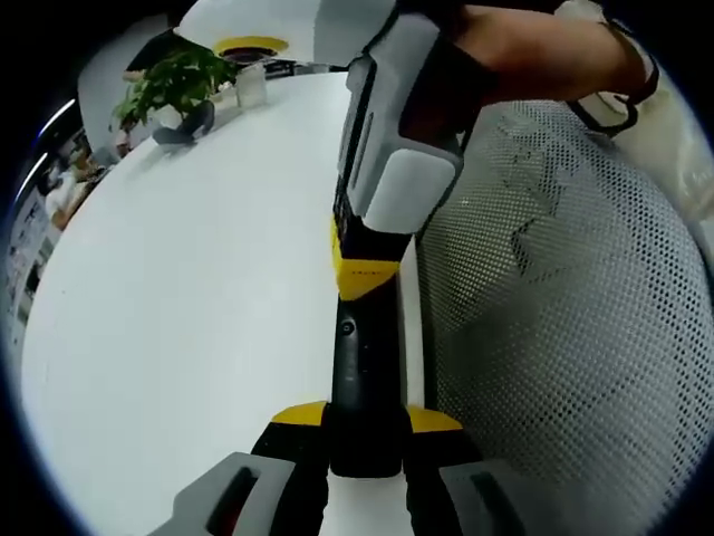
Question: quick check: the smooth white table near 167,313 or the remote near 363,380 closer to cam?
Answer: the remote

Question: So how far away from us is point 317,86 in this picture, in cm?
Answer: approximately 57.6cm

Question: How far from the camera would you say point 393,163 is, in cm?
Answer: approximately 5.5cm

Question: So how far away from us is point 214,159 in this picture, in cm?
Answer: approximately 28.0cm

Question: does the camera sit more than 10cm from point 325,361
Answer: yes

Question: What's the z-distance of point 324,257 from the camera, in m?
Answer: approximately 0.179m

